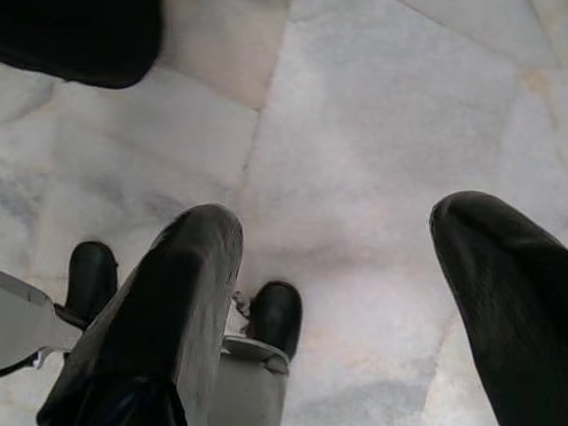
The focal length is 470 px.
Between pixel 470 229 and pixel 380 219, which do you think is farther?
pixel 380 219

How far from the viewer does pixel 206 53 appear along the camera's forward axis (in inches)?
25.65

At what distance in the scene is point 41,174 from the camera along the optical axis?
67.2cm

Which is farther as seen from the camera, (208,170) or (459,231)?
(208,170)

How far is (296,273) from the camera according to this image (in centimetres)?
64.3

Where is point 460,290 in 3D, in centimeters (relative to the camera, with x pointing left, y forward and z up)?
(-3.5, 9.2, -1.5)

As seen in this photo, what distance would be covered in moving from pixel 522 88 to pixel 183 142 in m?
0.461

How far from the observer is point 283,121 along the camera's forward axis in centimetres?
64.4

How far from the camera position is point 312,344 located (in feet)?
2.105

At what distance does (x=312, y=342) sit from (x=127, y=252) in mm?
289

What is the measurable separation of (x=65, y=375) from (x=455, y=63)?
0.658 m

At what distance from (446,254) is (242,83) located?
58.9 cm

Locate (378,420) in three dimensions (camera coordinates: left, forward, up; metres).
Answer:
(-0.129, 0.637, -0.285)

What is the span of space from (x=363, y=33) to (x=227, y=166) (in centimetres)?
25.8

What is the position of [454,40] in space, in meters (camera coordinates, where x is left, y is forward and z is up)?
(-0.226, 0.627, 0.230)

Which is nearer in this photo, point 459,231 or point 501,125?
point 459,231

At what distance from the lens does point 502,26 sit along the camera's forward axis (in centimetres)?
62.2

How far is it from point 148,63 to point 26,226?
29.5 centimetres

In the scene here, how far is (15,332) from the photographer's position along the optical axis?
0.408 m

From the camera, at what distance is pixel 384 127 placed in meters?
0.634

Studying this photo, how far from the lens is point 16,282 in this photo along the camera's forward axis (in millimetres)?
421
